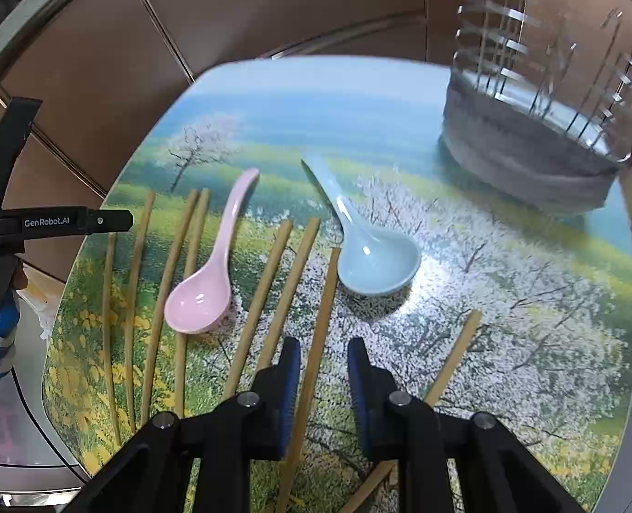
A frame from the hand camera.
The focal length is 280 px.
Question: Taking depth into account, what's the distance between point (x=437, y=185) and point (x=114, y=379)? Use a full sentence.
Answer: From point (x=437, y=185) to point (x=114, y=379) it is 32.2 centimetres.

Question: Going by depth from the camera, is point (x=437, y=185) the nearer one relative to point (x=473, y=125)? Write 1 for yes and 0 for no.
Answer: 0

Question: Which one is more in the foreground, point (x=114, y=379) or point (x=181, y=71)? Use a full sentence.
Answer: In the depth comparison of point (x=114, y=379) and point (x=181, y=71), the closer one is point (x=114, y=379).

